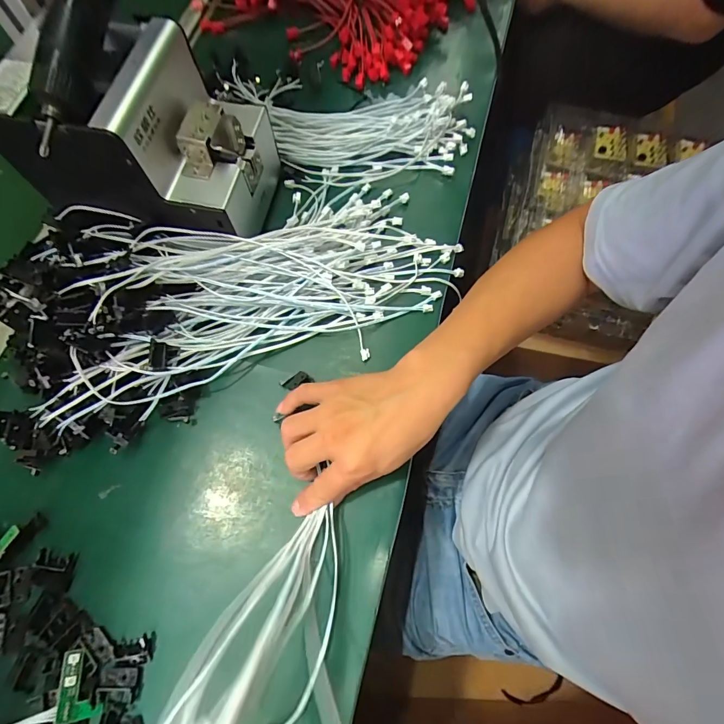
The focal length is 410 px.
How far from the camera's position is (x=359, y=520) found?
0.325m

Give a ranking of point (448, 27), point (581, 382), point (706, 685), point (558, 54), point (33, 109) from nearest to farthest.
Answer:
1. point (706, 685)
2. point (33, 109)
3. point (581, 382)
4. point (448, 27)
5. point (558, 54)

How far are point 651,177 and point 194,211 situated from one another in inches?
14.40

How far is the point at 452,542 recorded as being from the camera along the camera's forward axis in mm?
449

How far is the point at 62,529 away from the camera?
330mm

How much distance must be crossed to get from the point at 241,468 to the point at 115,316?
0.165m

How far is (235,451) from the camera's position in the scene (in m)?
0.350

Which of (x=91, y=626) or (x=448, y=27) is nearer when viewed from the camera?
(x=91, y=626)

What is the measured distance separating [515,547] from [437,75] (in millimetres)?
559

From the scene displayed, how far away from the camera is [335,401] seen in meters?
0.312

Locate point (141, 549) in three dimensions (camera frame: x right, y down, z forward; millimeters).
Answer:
(-178, 151, 328)

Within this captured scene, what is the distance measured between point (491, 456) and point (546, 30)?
0.889 meters

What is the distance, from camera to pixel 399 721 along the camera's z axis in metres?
0.688

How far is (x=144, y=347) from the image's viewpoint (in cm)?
35.1

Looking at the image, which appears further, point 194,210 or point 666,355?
point 194,210

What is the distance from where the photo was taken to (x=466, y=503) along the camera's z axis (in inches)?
16.95

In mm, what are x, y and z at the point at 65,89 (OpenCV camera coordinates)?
(-206, -189, 282)

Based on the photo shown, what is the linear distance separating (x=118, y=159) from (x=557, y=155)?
768 mm

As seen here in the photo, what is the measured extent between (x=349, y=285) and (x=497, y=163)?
0.707 meters

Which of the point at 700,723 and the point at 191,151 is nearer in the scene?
the point at 700,723

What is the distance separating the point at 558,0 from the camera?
80.2cm

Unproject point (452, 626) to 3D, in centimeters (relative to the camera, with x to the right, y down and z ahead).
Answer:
(10.2, 29.6, 45.7)

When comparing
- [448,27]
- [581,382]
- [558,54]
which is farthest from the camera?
[558,54]
